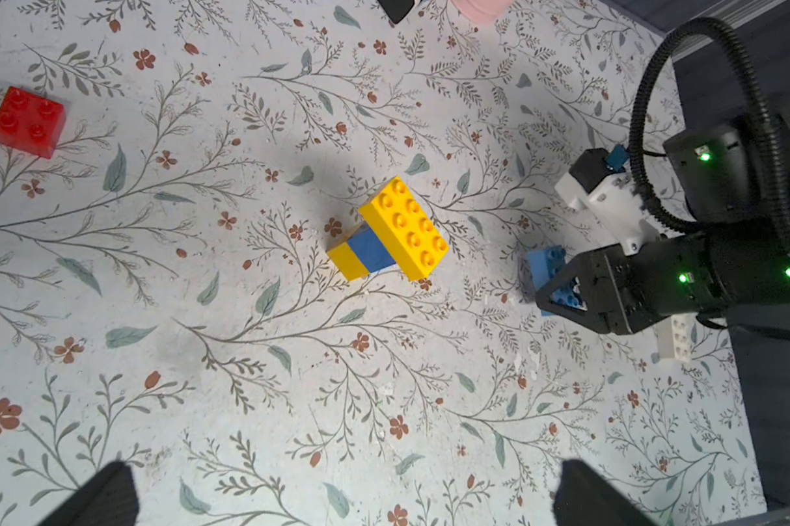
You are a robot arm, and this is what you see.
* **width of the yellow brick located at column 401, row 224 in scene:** 0.037 m
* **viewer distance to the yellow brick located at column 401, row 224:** 0.298 m
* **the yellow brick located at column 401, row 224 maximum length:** 0.063 m
